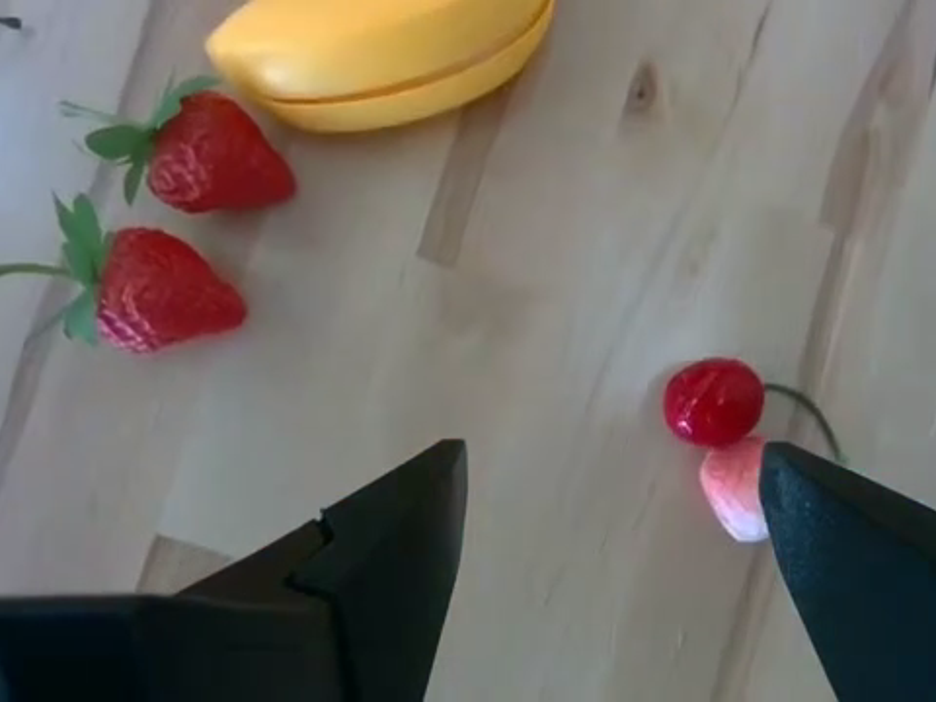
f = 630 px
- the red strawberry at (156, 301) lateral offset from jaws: left by 109 mm
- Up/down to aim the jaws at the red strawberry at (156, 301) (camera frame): up
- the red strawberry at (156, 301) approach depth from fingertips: 52 mm
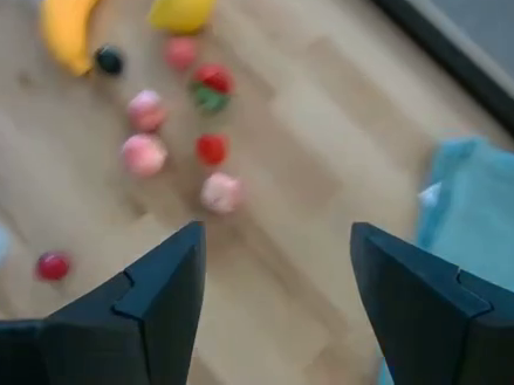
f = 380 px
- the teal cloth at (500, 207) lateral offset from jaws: right by 193 mm
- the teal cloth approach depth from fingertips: 186 mm
